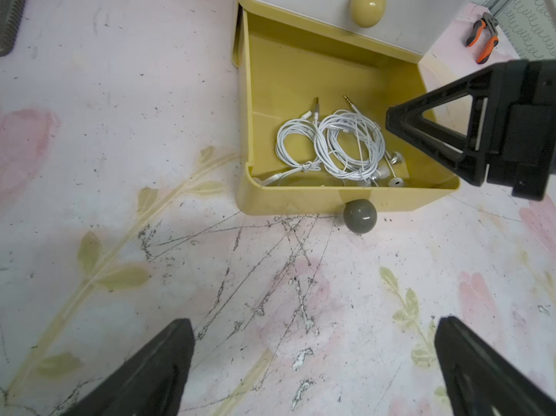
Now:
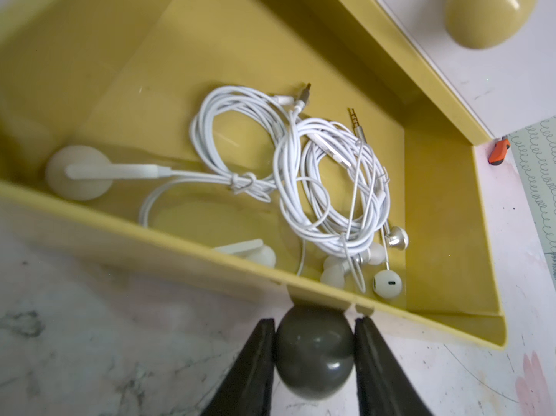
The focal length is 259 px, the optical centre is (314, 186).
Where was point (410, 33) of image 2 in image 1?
[347, 28]
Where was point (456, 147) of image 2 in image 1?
[407, 68]
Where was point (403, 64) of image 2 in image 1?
[350, 41]
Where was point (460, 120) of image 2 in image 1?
[396, 53]
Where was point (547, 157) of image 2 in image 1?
[550, 32]
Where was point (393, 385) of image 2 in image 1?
on the gripper
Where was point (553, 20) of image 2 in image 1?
out of view
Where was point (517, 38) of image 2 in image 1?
[396, 7]
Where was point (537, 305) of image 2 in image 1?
hidden
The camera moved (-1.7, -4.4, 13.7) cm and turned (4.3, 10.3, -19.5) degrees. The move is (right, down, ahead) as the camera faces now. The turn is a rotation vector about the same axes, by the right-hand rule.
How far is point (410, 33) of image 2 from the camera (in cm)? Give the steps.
In image 1: (347, 28)
Lens distortion: small, but non-square pixels can throw off triangulation
Depth by eye ≈ 11.7 cm
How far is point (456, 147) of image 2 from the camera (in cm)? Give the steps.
In image 1: (407, 68)
Lens distortion: small, but non-square pixels can throw off triangulation
Depth by eye ≈ 19.1 cm
